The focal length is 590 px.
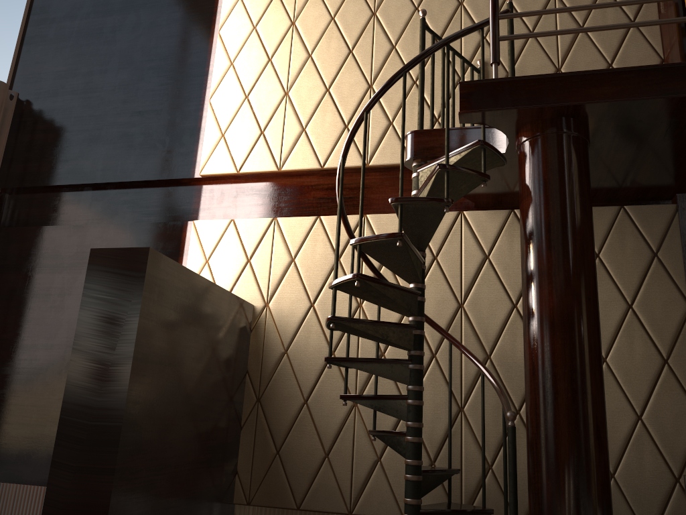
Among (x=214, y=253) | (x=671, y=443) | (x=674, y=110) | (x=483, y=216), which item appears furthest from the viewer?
(x=214, y=253)

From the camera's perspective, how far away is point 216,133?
166 inches

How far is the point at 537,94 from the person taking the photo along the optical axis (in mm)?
2599

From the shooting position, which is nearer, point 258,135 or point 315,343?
point 315,343

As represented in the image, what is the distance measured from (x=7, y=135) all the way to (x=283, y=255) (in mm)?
2657

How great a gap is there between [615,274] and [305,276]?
1806 millimetres

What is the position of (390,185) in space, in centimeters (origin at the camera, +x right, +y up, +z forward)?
(31, 47, 389)

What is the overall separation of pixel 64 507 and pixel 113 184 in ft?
8.54

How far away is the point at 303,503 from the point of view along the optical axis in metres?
3.35

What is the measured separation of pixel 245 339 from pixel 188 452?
85cm

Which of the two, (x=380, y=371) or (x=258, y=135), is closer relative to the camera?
(x=380, y=371)

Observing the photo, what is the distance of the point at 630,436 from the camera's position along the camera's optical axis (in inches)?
121

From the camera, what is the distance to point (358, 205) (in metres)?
3.91

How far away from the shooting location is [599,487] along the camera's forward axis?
2.22 meters

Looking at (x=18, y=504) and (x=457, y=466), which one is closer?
(x=457, y=466)

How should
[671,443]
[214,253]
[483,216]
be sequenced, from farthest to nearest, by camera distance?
[214,253]
[483,216]
[671,443]

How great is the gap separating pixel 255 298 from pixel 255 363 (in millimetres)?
411

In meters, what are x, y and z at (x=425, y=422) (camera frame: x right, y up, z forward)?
(0.46, -0.92, 3.32)

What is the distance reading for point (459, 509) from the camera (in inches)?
109

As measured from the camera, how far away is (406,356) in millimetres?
3447

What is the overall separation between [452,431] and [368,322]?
917mm

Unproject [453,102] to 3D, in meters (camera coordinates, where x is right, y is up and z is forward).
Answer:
(0.66, 0.92, 3.53)

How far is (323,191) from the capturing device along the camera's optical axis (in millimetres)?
4000
